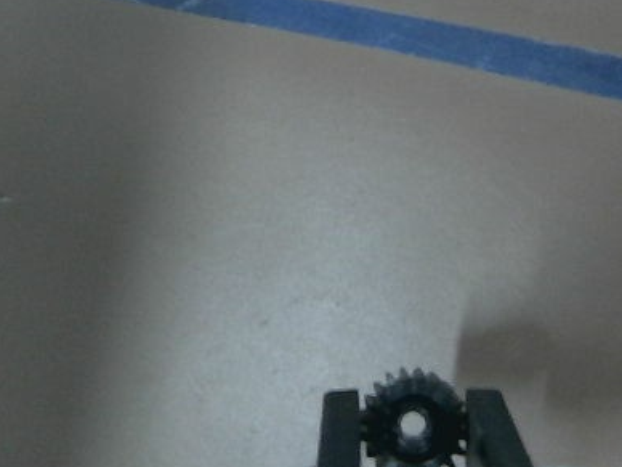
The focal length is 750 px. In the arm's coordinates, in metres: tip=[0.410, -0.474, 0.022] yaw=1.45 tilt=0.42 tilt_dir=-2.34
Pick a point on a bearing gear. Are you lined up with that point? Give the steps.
Bearing gear: pixel (412, 419)
Going straight down, the gripper lands at: (412, 438)
Gap right in the image ≈ 0.001 m
Gap up in the image ≈ 0.003 m
Image right, in the arm's axes = (cos(yaw), sin(yaw)) = (cos(1.45), sin(1.45)) = (0.121, 0.993)
Image up, in the arm's axes = (-sin(yaw), cos(yaw)) = (-0.993, 0.121)
Move = gap right × image right + gap up × image up = 0.001 × (0.121, 0.993) + 0.003 × (-0.993, 0.121) = (-0.003, 0.001) m
New position = tip + move = (0.410, -0.474) + (-0.003, 0.001) = (0.407, -0.473) m
Length of the move = √((-0.003)² + 0.001²) = 0.003 m
Lined up (within 0.02 m)? 0.003 < 0.02, so yes
